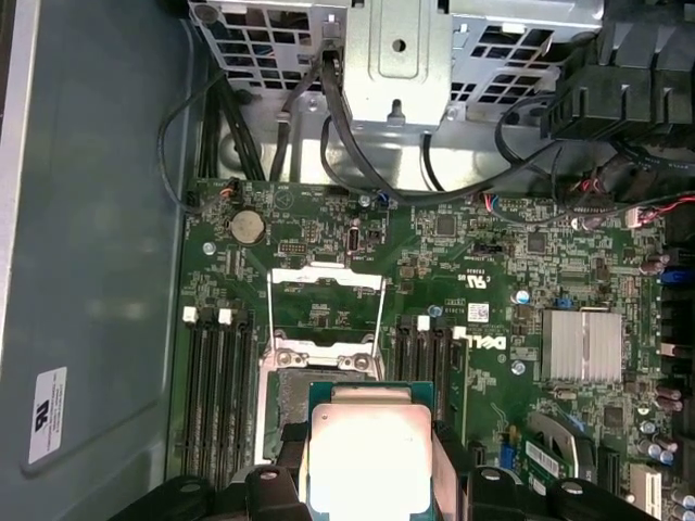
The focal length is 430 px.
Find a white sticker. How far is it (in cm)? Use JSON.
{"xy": [47, 417], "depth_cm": 15.0}
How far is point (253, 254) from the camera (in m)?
0.27
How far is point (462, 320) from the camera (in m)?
0.27
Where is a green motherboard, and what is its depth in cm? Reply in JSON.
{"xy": [471, 303], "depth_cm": 26.7}
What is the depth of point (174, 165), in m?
0.25
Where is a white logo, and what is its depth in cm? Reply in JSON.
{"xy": [489, 342], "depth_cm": 26.6}
